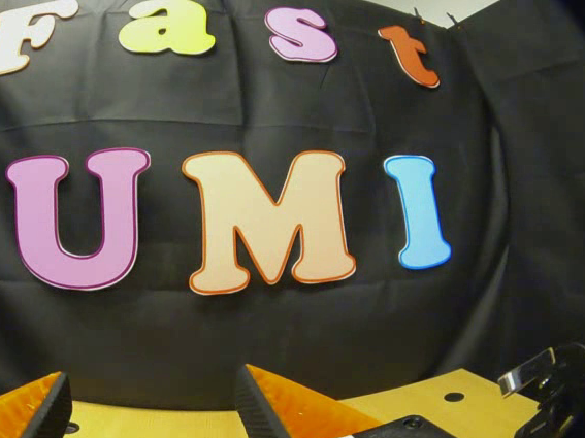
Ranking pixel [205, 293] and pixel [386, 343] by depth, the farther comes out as pixel [386, 343].
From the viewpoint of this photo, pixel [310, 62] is 77.2 cm away.
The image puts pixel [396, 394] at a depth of 73.2 cm.
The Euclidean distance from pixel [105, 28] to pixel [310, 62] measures 53.0 cm.
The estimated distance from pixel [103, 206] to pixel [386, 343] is 74.4 cm.
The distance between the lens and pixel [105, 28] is 61.3 cm.
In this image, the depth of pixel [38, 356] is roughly 49.3 cm.
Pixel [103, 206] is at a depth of 55.9 cm.
